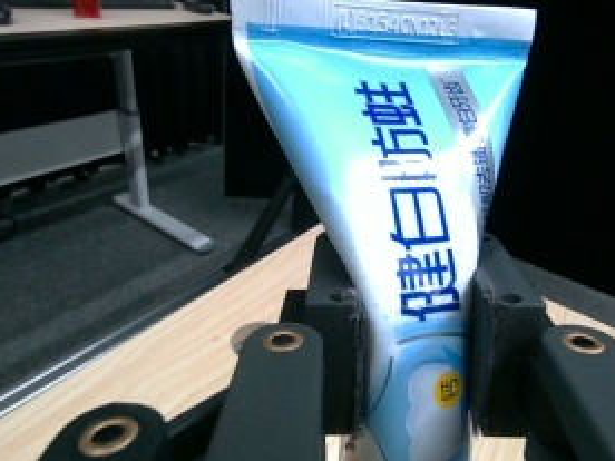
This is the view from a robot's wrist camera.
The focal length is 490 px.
The tube at x=413, y=232 has a depth from the camera of 8 cm.
Between the point at x=96, y=121 and the point at x=395, y=145, the one closer to the camera is the point at x=395, y=145.
The camera sees the point at x=433, y=27 at a depth of 9 cm.
In the depth comparison of the point at x=54, y=1 and the point at x=368, y=219, the closer one is the point at x=368, y=219.
In this image, the depth of the point at x=197, y=212 is roughly 194 cm.
In camera coordinates, the point at x=301, y=370 has a depth of 7 cm.
